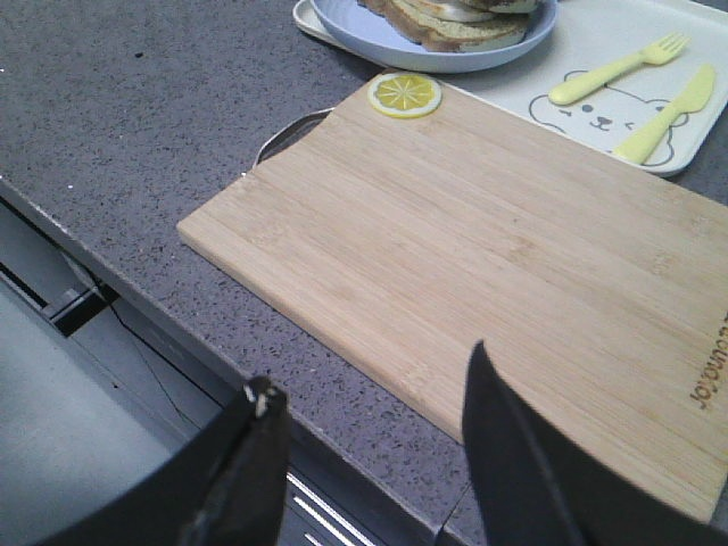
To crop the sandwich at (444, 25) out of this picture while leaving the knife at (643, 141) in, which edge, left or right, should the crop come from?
left
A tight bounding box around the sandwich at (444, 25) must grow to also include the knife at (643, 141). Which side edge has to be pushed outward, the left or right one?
right
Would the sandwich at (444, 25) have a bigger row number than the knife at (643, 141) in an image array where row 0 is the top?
no
